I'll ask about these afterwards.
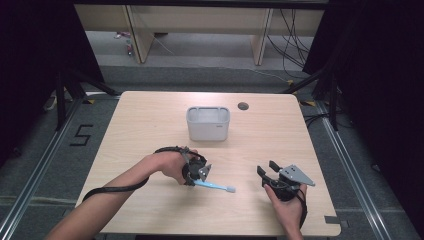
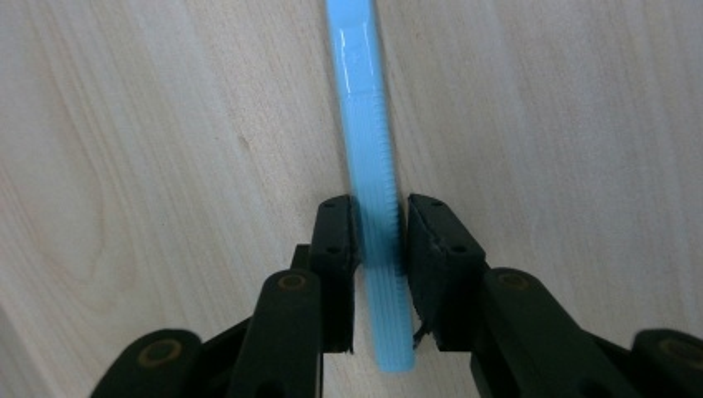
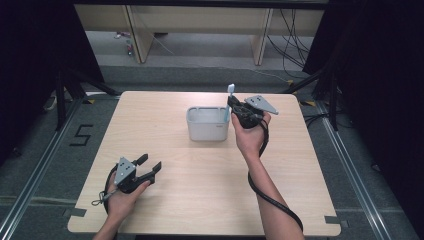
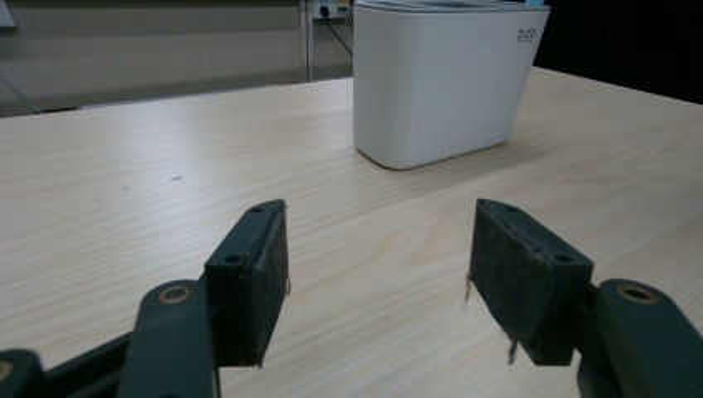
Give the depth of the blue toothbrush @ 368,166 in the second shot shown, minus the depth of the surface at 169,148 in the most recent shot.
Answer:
-20.3 cm
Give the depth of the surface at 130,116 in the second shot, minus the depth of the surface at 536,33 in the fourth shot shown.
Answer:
-15.9 cm
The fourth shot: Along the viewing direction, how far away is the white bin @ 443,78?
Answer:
Roughly 24.8 cm
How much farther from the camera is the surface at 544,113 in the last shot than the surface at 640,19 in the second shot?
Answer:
32.4 cm
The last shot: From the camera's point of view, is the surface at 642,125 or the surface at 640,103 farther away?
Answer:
The surface at 640,103
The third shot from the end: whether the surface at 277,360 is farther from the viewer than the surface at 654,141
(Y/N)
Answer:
N
